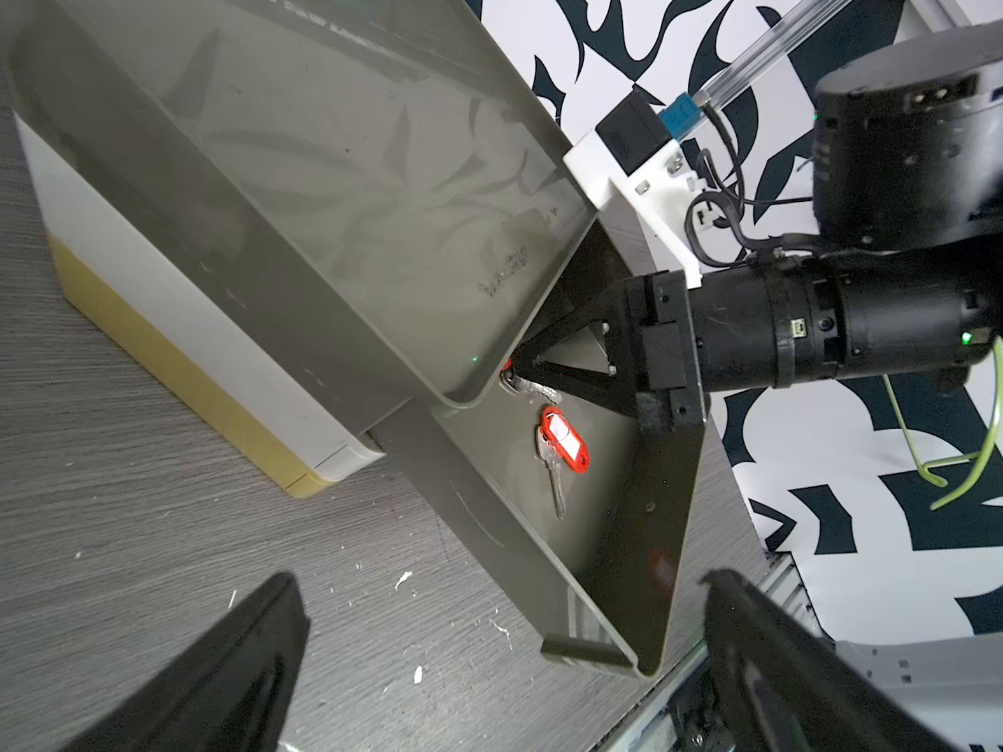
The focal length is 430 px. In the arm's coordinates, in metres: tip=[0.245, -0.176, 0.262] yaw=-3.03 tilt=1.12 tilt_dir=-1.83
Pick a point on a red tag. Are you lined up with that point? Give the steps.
Red tag: at (559, 432)
Spot straight below the gripper: (263, 612)
Error right in the image: about 0.119 m
Error up in the image: about 0.092 m
Image right, in the arm's axes = (cos(yaw), sin(yaw)) = (cos(-3.03), sin(-3.03)) = (-0.994, -0.111)
Image up, in the arm's axes = (-sin(yaw), cos(yaw)) = (0.111, -0.994)
Move = error right * image right + error up * image up = 0.119 * (-0.994, -0.111) + 0.092 * (0.111, -0.994) = (-0.108, -0.105) m
Target = tip + move = (0.245, -0.176) + (-0.108, -0.105) = (0.137, -0.281) m
Distance to move = sqrt((-0.108)^2 + (-0.105)^2) = 0.151 m
Lined up (within 0.02 m)? 0.151 >= 0.02, so no
